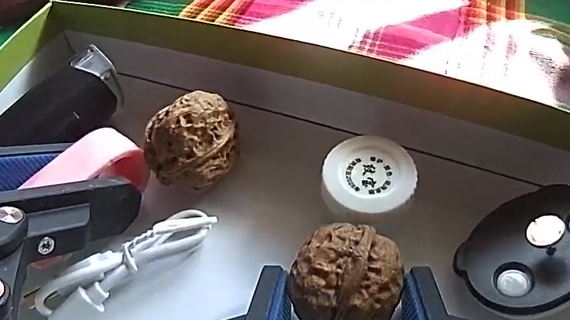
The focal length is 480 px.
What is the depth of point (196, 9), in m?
0.211
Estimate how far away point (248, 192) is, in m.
0.147
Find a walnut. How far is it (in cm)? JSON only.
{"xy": [345, 288], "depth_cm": 10.5}
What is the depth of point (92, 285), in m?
0.114
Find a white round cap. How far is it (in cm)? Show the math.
Location: (369, 176)
Endpoints: (321, 175), (417, 175)
Span in the image = 417 − 321 = 96 px
Actual span ≈ 2.6 cm
Distance = focal length × actual span / span in the image = 480 × 2.6 / 96 = 13.0 cm
